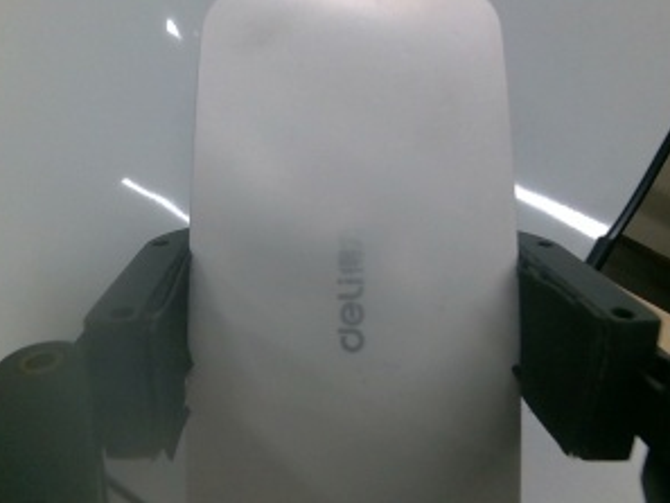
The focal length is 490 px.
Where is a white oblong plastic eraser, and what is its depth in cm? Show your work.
Position in the image: (353, 398)
Endpoints: (192, 237), (515, 237)
Apparent span = 515 - 192 = 323 px
True span: about 5.8 cm
Depth = focal length * true span / apparent span = 490 * 5.8 / 323 = 8.8 cm
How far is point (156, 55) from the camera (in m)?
0.17
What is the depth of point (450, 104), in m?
0.09
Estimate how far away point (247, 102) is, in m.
0.09
